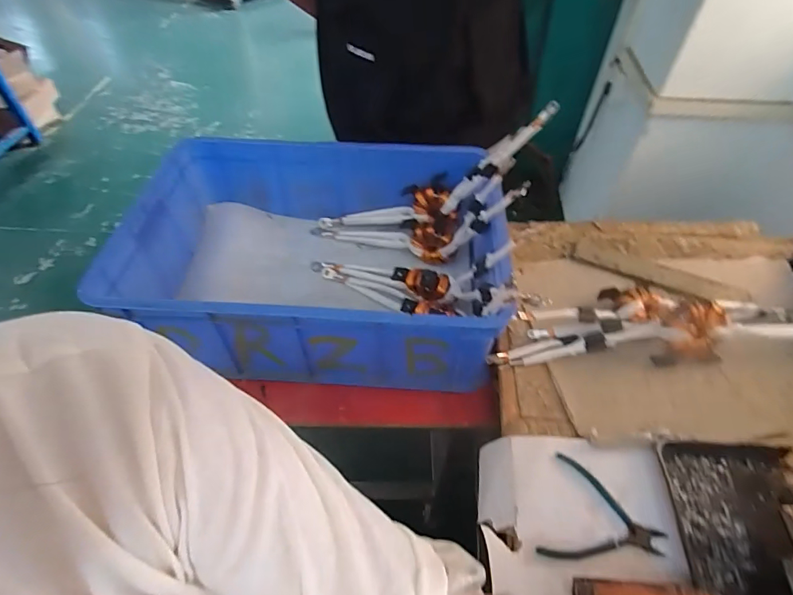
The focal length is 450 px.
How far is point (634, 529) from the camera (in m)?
0.545
